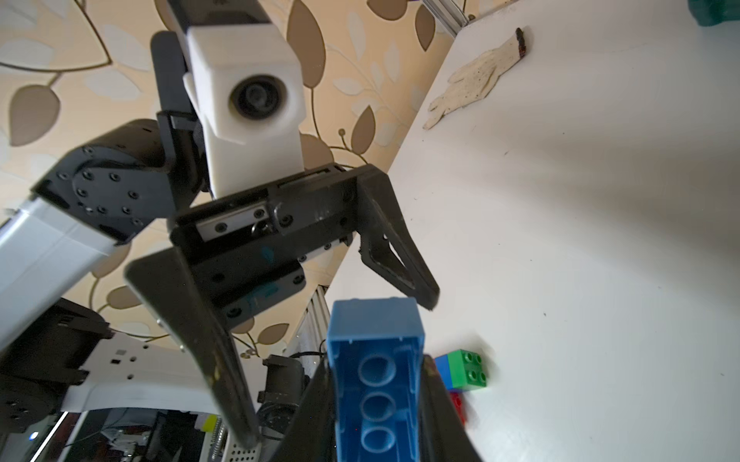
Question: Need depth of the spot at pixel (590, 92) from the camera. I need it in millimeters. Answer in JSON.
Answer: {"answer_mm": 288}

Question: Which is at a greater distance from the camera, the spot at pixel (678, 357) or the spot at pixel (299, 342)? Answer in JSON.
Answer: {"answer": "spot at pixel (299, 342)"}

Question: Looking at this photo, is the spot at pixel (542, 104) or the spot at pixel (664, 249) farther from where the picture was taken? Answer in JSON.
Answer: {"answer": "spot at pixel (542, 104)"}

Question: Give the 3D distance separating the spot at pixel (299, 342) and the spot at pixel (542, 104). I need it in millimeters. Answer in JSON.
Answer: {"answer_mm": 713}

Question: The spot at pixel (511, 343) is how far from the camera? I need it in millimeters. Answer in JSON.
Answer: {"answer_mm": 261}

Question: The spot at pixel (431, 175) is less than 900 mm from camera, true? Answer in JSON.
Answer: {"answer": true}

